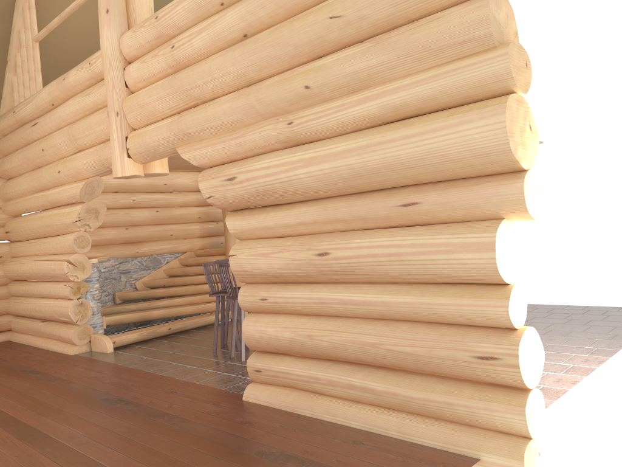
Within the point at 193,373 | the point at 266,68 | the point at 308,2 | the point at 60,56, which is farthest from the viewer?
the point at 60,56

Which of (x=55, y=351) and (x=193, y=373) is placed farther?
(x=55, y=351)

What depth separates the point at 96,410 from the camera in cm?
561

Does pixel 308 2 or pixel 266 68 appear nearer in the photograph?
pixel 308 2

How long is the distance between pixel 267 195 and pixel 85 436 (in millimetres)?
2743

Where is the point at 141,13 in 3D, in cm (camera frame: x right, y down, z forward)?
(-232, -301, 737)

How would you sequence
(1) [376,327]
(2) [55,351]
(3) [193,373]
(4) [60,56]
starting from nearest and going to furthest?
(1) [376,327] → (3) [193,373] → (2) [55,351] → (4) [60,56]

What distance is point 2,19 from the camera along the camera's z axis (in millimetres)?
9828

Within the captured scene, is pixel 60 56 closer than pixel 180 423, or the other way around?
pixel 180 423

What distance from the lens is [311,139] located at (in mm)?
4895

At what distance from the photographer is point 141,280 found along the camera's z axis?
11001 mm

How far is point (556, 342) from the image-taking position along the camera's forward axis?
6.76 m

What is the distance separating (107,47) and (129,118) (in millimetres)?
999

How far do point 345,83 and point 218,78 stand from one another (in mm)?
1755

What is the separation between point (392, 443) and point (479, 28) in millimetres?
3050

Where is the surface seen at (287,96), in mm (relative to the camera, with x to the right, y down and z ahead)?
(-214, -1245, 4918)

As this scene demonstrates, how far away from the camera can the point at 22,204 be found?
395 inches

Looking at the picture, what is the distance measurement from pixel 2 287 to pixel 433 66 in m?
10.1

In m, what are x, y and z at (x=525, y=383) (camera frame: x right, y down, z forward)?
(1.41, 0.99, 3.56)

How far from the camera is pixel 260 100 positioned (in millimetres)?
5167

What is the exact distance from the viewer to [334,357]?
15.6ft

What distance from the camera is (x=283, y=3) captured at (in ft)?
16.4

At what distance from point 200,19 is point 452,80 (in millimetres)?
3413
